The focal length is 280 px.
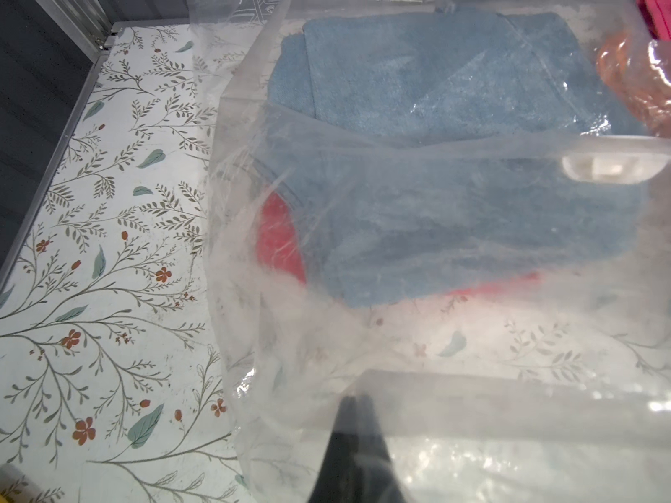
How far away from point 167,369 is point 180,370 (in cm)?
1.1

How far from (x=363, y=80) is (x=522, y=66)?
116 mm

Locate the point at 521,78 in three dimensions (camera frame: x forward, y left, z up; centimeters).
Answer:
(19.1, -13.3, 11.5)

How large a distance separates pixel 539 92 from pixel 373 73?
12.1cm

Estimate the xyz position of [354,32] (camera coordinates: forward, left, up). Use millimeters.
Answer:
(234, -17, 172)

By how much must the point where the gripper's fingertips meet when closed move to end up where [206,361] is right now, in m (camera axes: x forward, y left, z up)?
(0.152, 0.115, -0.037)

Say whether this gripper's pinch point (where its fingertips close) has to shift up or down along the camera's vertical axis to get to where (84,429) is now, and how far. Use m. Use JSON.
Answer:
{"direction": "down", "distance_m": 0.084}

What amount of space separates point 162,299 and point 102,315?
0.06 meters

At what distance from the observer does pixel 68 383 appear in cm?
25.6

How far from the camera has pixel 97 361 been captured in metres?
0.26

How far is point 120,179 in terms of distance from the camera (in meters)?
0.33

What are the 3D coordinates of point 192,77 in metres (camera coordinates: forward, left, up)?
(0.367, 0.179, 0.205)

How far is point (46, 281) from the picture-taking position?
0.962ft

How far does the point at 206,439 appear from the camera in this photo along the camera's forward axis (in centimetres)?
22.7

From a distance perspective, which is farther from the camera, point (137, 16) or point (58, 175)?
point (137, 16)

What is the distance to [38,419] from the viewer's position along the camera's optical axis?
24.9cm

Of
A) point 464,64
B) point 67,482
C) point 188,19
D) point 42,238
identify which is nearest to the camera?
point 464,64

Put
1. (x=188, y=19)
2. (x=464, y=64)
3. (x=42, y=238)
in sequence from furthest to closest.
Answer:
(x=188, y=19) > (x=42, y=238) > (x=464, y=64)

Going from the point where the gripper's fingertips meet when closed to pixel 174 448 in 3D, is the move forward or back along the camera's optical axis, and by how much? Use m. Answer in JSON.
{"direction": "forward", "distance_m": 0.133}

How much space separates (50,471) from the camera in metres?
0.23

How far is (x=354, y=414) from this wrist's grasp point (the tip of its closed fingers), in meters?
0.01

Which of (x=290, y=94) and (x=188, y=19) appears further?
(x=188, y=19)

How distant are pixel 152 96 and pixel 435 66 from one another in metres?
0.34

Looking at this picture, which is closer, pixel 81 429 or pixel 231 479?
pixel 231 479

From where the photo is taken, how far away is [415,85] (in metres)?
0.21

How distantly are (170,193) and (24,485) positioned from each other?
24.8cm

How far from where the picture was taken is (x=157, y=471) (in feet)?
0.73
